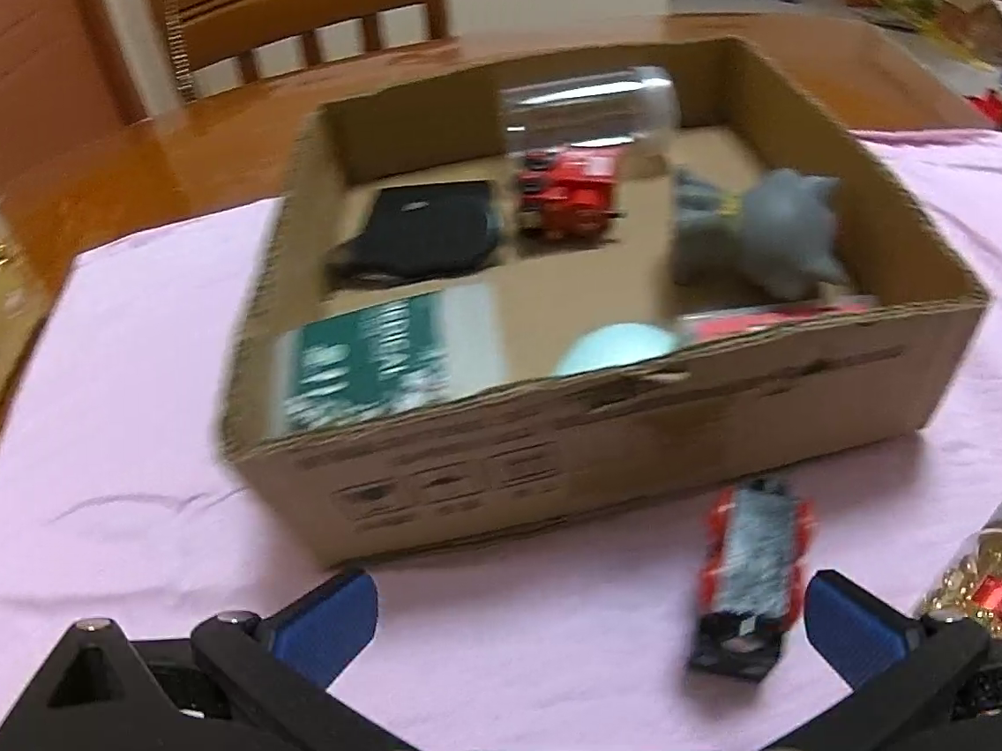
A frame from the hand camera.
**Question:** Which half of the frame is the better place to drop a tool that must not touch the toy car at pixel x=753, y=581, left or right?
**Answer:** left

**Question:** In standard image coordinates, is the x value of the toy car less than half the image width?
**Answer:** no

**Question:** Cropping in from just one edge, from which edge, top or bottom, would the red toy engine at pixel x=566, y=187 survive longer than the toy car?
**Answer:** bottom

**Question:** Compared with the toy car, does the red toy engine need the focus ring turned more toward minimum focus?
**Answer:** no

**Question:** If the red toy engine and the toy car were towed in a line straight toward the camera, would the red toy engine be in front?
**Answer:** no

